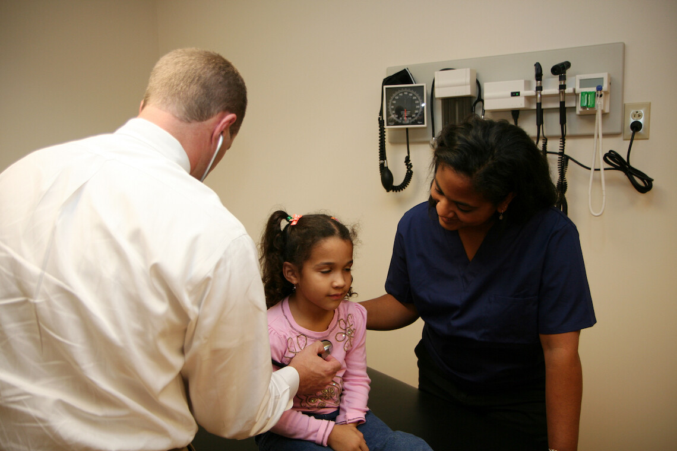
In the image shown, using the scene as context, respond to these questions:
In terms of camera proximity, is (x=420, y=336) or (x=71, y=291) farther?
(x=420, y=336)

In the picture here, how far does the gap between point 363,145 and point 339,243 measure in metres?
0.96

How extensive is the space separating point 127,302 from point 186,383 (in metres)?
0.22

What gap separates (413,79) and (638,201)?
92cm

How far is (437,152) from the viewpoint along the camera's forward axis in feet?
3.88

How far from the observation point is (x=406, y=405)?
143 centimetres

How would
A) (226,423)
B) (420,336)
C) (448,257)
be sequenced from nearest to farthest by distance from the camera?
(226,423), (448,257), (420,336)

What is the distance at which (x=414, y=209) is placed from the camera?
144 cm

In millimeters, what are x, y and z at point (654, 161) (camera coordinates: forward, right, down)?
(1625, 1041, -213)

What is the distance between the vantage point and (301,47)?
225 centimetres

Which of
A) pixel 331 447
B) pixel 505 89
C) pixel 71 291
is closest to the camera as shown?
pixel 71 291

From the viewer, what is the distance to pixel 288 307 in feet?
4.26

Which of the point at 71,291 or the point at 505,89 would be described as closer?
the point at 71,291

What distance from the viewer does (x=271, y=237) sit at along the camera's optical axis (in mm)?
1380

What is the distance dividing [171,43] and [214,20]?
308 millimetres

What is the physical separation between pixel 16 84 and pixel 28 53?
14 centimetres

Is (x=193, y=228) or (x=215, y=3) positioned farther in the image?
(x=215, y=3)

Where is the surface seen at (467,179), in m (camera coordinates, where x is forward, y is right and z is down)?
(1.11, 0.29, -0.10)

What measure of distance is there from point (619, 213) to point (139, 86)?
227cm

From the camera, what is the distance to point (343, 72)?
2148mm

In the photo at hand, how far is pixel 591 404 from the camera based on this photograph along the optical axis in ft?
5.87

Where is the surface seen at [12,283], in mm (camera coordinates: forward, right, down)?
(765, -506, 90)

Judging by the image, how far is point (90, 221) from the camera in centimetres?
76
